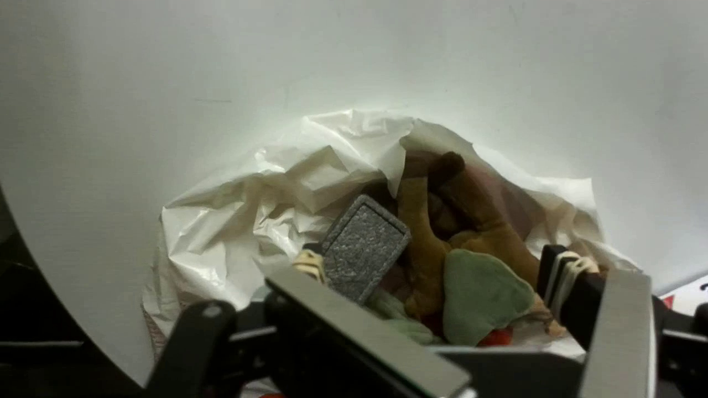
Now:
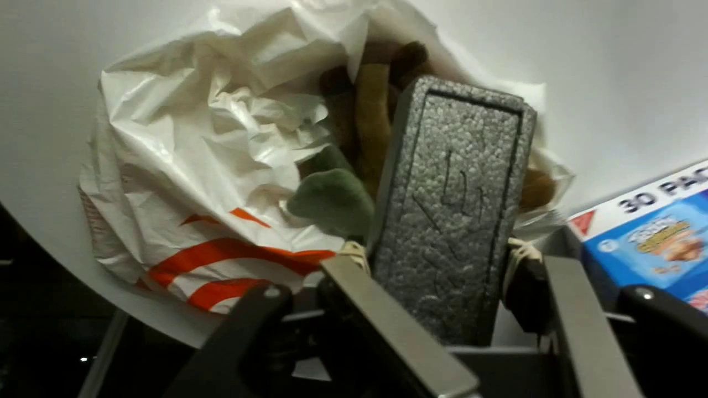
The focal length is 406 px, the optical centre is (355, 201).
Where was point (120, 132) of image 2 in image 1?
[177, 264]
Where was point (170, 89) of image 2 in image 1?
[222, 221]
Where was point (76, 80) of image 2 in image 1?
[140, 211]
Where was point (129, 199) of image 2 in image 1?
hidden
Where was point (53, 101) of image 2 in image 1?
[120, 230]
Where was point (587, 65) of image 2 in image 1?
[637, 154]
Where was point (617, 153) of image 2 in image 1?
[685, 236]
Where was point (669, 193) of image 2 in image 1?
out of view
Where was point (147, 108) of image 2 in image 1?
[202, 239]
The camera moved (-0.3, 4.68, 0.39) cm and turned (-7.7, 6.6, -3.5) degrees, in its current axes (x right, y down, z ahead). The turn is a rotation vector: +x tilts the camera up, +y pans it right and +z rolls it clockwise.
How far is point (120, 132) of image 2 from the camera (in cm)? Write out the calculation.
Match in image 1: (177, 264)
Lens distortion: small
Without the rotation = (177, 264) rotated by (7.7, -6.6, 3.5) degrees = (118, 198)
Parallax in y = 198 − 132 = 66 px
Pixels from centre = 198 − 201 = -3 px
Depth = (focal length × move down − pixels from centre × move ahead) / parallax = (406 × 4.68 − (-3) × 0.39) / 66 = (1900.08 − (-1.17)) / 66 = 1901.25 / 66 = 28.8 cm
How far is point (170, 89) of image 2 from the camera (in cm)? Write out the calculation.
Match in image 1: (222, 221)
Lens distortion: small
Without the rotation = (222, 221) rotated by (7.7, -6.6, 3.5) degrees = (168, 156)
Parallax in y = 156 − 89 = 67 px
Pixels from centre = 156 − 201 = -45 px
Depth = (focal length × move down − pixels from centre × move ahead) / parallax = (406 × 4.68 − (-45) × 0.39) / 67 = (1900.08 − (-17.55)) / 67 = 1917.63 / 67 = 28.6 cm
